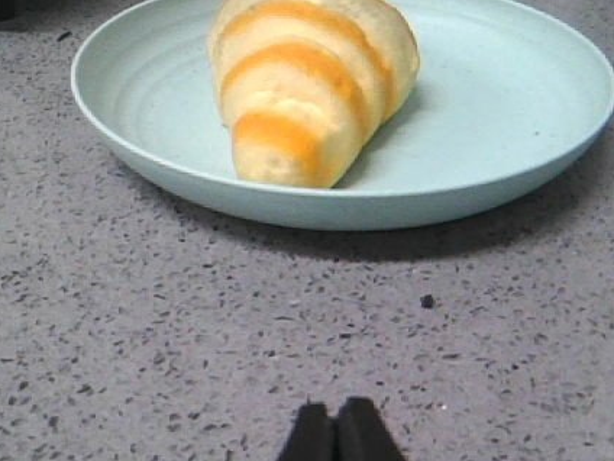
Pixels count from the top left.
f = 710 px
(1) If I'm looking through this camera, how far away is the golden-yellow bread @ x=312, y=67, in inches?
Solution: 9.3 inches, roughly.
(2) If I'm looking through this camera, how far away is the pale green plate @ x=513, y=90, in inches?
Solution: 11.8 inches, roughly.
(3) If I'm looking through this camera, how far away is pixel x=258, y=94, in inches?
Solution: 9.3 inches, roughly.
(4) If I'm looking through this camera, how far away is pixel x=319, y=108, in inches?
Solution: 9.1 inches, roughly.
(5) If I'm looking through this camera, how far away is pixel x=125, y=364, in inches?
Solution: 7.1 inches, roughly.
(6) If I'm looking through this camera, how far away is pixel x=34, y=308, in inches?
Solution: 7.8 inches, roughly.
